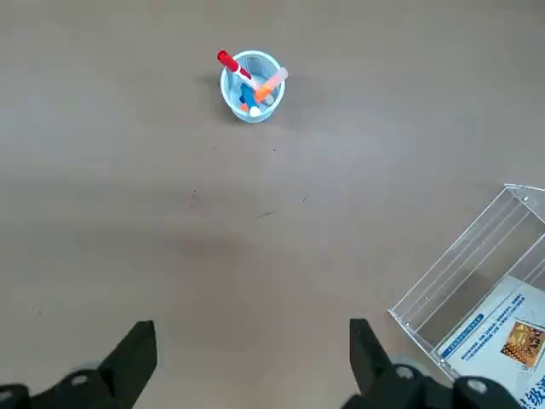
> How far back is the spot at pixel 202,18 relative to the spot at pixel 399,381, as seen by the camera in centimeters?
approximately 45.3 cm
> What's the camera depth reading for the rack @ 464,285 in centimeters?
approximately 60.6 cm
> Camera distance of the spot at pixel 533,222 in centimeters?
approximately 59.4 cm
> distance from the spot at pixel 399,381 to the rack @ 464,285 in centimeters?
approximately 61.4 cm
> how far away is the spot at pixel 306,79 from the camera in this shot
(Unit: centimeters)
approximately 56.0 cm
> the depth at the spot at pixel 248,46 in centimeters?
approximately 55.1 cm
